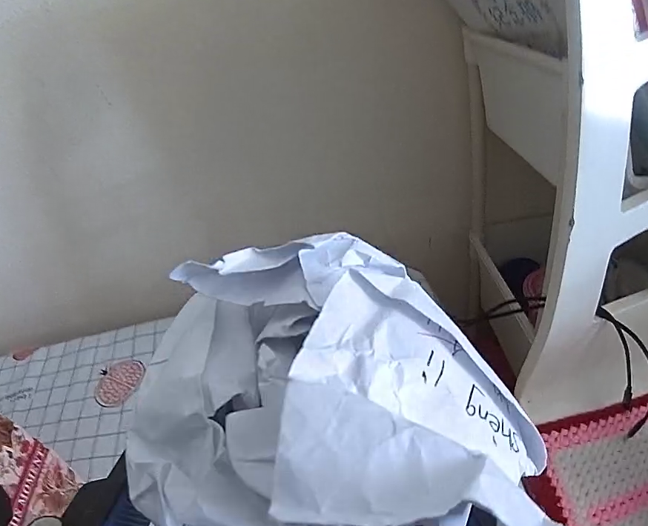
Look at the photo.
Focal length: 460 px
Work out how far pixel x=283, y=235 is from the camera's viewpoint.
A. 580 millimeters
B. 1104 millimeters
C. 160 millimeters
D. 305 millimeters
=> A. 580 millimeters
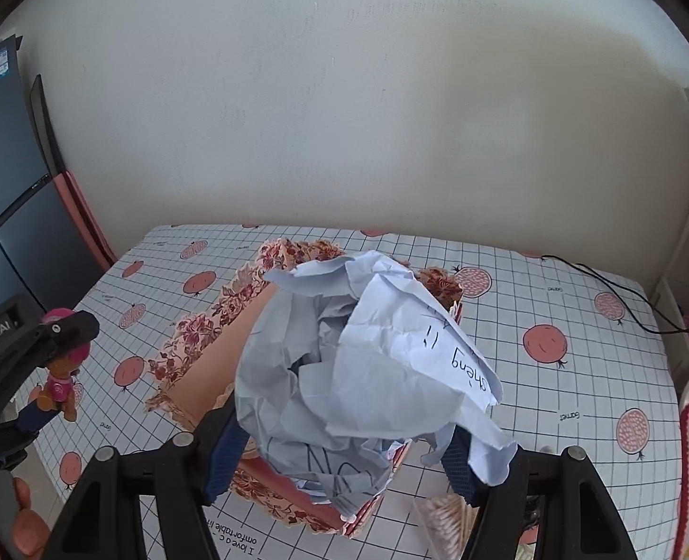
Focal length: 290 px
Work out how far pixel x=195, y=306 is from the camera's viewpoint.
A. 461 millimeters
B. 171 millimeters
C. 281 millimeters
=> A. 461 millimeters
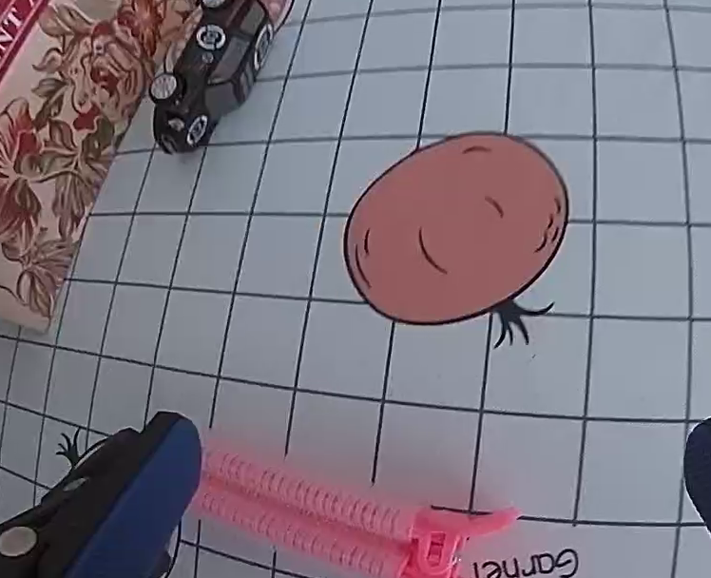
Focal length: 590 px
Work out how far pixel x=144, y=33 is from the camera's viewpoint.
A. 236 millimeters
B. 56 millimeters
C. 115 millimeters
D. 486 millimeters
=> A. 236 millimeters
